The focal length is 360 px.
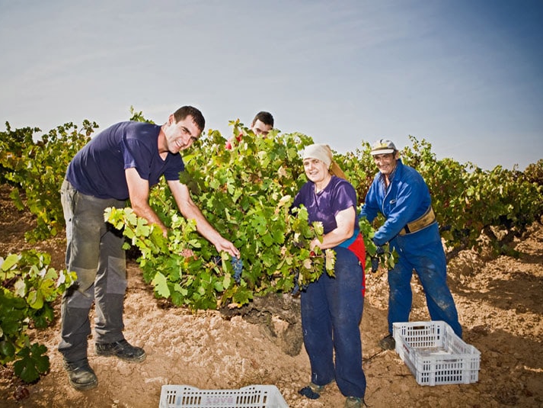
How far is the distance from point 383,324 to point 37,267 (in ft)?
14.0

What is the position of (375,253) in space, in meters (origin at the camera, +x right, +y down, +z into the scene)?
(1.13, 0.54, 3.94)

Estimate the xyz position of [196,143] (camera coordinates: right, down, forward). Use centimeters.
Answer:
(-113, -91, 543)

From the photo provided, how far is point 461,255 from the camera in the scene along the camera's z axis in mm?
8205

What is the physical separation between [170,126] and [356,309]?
7.00 feet

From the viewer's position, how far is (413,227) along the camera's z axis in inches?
159

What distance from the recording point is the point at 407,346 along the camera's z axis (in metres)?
3.78

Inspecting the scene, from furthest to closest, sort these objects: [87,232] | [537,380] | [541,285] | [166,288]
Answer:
[541,285], [537,380], [87,232], [166,288]

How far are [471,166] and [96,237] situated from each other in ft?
28.2

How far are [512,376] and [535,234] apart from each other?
939 cm

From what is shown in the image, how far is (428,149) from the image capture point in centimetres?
827

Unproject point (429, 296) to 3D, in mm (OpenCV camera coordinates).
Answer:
(1791, 1043, 4108)

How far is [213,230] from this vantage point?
2.68 m

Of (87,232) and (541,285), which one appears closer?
(87,232)

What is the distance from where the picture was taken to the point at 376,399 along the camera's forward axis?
3.41m

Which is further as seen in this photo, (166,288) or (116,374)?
(116,374)

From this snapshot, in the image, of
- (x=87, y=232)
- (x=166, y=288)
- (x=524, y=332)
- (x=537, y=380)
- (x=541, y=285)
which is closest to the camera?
(x=166, y=288)

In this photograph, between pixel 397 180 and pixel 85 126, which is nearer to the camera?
pixel 397 180

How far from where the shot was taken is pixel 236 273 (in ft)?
8.71

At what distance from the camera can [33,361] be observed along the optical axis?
1.89 metres

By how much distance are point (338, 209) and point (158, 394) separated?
231 centimetres

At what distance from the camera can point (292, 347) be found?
3.95m

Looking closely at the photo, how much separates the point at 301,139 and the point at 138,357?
2764 millimetres
